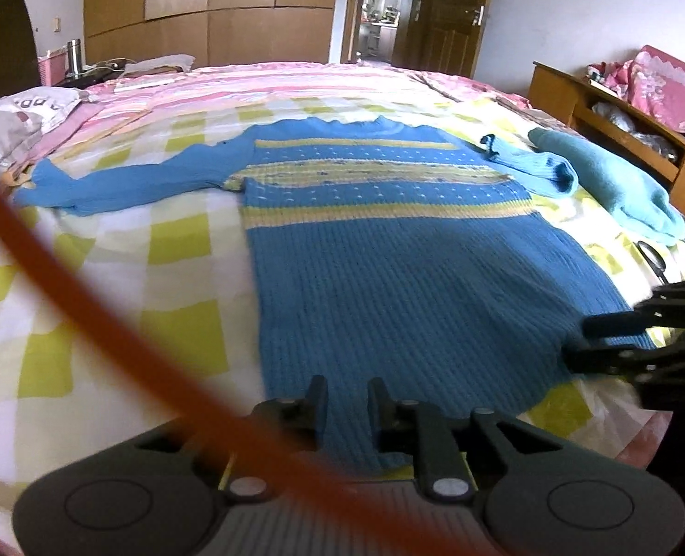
How much extra distance from the camera does the teal garment at 623,187 have compared with the checked bedsheet at 114,271 in inches? Answer: About 6.6 inches.
How much extra distance from the camera does the blue sweater at 392,261 have compared with point 380,465 in inches? Answer: About 4.7 inches.
How much extra distance from the camera does point 236,231 have compared with point 464,306 in inches? Answer: About 1.7 inches.
How much extra distance from the camera does point 444,260 have compared with point 589,357 in inches? Answer: About 3.7 inches.
How much extra distance from the camera does point 535,327 have compared with point 308,372 in inches? Answer: About 1.5 inches.
What is the distance between the teal garment at 623,187 and point 308,372, measured point to point in inches? Answer: Looks like 21.7 inches.
how far is the checked bedsheet at 114,271 from the blue sweater at 392,261 in real life
(in inches) Answer: ~8.8 inches
